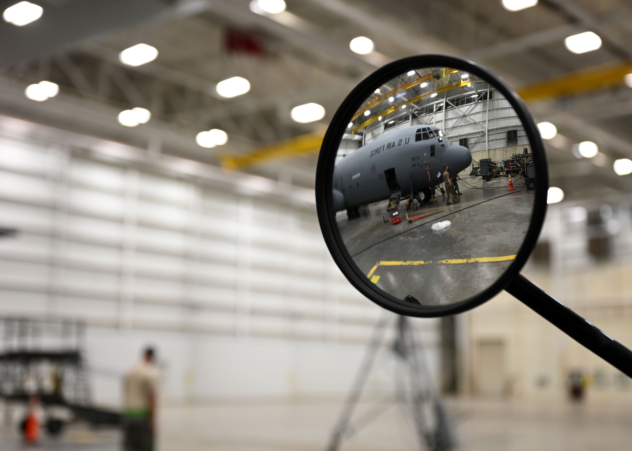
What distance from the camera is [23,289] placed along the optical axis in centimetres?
2152

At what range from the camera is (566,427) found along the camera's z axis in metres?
17.2

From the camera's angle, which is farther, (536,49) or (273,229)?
(273,229)

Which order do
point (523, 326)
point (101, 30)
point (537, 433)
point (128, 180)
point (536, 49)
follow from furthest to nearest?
1. point (523, 326)
2. point (128, 180)
3. point (536, 49)
4. point (537, 433)
5. point (101, 30)

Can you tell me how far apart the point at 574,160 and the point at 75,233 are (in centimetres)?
2260

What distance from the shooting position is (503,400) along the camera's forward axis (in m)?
33.7

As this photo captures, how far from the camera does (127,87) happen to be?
23594mm

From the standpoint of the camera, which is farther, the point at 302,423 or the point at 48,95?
the point at 48,95

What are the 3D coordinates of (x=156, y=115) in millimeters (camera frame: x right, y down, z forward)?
(-6144, -4230, 24203)

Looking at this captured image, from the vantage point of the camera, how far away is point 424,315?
1245mm

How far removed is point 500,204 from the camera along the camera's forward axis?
122 centimetres

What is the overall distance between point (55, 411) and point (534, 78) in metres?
19.4

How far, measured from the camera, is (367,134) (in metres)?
1.40

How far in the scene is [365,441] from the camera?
45.5ft

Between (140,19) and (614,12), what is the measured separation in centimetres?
1293

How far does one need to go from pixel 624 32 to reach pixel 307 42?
32.3ft

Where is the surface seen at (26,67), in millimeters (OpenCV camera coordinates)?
(-9558, -5225, 20766)

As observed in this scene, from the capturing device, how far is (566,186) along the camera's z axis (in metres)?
34.5

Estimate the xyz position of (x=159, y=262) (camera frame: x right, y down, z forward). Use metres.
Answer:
(-6.50, 1.55, 26.11)

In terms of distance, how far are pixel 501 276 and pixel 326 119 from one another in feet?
76.8

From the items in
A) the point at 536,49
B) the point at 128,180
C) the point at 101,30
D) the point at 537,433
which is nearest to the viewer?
the point at 101,30

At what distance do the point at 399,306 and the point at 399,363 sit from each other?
36.6 m

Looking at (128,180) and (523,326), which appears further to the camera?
(523,326)
